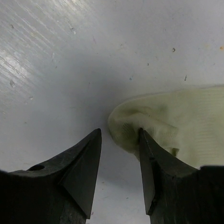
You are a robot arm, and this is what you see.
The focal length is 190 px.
Estimate how far from the lens the spot at pixel column 144, row 23 is.
A. 5 centimeters
B. 13 centimeters
C. 3 centimeters
D. 8 centimeters
=> B.
Determine whether the cream sock at column 204, row 126 is located at a distance greater than 9 centimeters from the camera.
A. No
B. Yes
=> B.
how far away is the spot at pixel column 100, row 70 from the camera in this shot
A. 14 centimeters
B. 7 centimeters
=> A.
